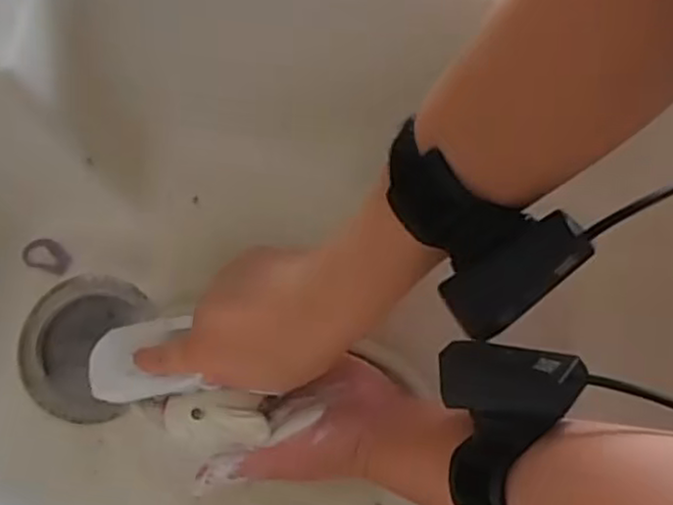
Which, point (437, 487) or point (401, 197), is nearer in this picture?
point (401, 197)

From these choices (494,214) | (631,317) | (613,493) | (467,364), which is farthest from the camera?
(631,317)

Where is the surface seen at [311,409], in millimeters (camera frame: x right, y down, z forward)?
(-17, 102, 451)

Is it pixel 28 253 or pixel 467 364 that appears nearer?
pixel 467 364

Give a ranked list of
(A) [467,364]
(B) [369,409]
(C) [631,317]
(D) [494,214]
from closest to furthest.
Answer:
(D) [494,214] → (A) [467,364] → (B) [369,409] → (C) [631,317]

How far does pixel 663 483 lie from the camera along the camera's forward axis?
0.286 m

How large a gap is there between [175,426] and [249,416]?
74 mm

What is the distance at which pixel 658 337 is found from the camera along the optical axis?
49.6 centimetres

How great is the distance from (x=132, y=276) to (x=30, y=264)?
7.9cm

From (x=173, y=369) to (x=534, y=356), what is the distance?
0.746 feet

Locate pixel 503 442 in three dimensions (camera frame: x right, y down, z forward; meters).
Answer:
(0.083, 0.095, 0.351)

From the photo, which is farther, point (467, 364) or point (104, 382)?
point (104, 382)

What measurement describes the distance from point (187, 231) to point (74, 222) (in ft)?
0.286

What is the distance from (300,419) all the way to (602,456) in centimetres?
19.6

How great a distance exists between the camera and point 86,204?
0.536 metres

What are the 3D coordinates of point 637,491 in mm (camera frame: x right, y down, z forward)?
(124, 99, 291)

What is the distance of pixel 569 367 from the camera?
341 millimetres

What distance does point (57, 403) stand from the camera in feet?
1.738

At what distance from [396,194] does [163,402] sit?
24.9 centimetres

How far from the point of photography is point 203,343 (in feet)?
1.414

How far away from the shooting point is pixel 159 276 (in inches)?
21.83

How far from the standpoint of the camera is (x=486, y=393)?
0.364m

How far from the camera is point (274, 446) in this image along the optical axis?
0.435m
